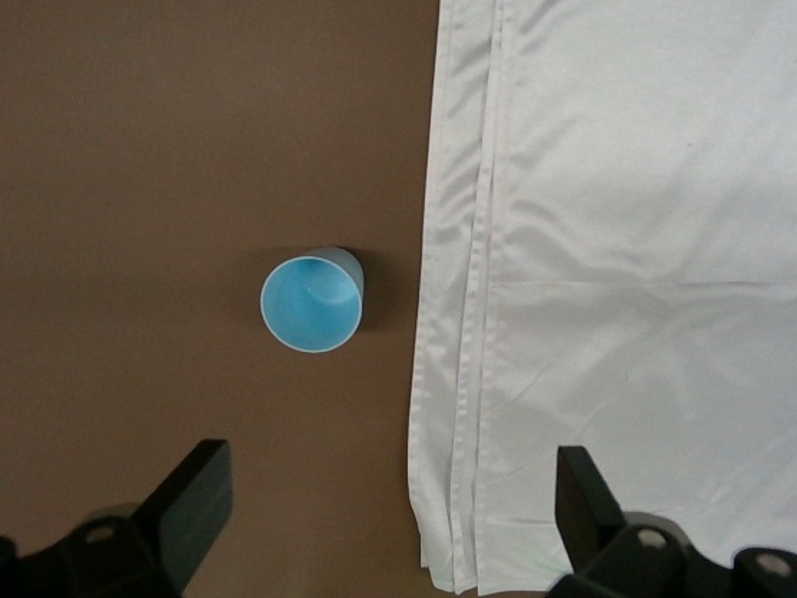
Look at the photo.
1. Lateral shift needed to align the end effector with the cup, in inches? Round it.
Probably 4 inches left.
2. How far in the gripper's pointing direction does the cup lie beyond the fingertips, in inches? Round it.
Estimated 13 inches.
